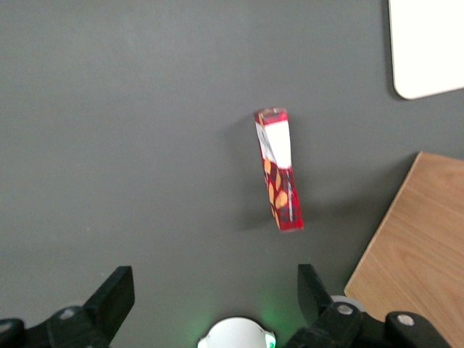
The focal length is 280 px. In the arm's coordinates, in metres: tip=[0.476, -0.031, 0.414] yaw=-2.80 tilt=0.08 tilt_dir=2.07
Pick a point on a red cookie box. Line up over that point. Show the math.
Red cookie box: pixel (280, 170)
Going straight down, the gripper lands at: (224, 154)
Error right in the picture ≈ 0.095 m
Error up in the picture ≈ -0.013 m
Picture right, in the arm's axes = (cos(yaw), sin(yaw)) = (cos(-2.80), sin(-2.80)) = (-0.942, -0.335)
Picture up, in the arm's axes = (-sin(yaw), cos(yaw)) = (0.335, -0.942)
Move = error right * picture right + error up * picture up = 0.095 * (-0.942, -0.335) + (-0.013) * (0.335, -0.942) = (-0.094, -0.020) m
Goal = tip + move = (0.476, -0.031) + (-0.094, -0.020) = (0.382, -0.051) m
Distance to move = sqrt((-0.094)^2 + (-0.020)^2) = 0.096 m
Already lined up (within 0.02 m)? 0.096 >= 0.02, so no
